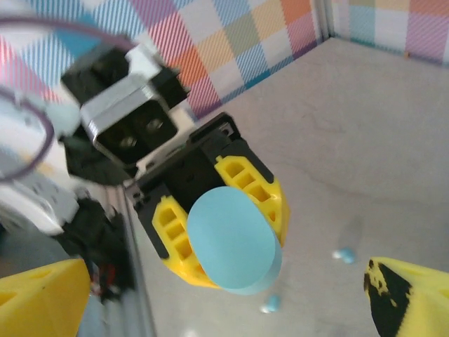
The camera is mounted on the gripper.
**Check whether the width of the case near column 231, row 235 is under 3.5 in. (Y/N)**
Y

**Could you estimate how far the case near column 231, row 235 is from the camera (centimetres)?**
13.9 cm

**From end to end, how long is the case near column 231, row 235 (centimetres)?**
5.9 cm

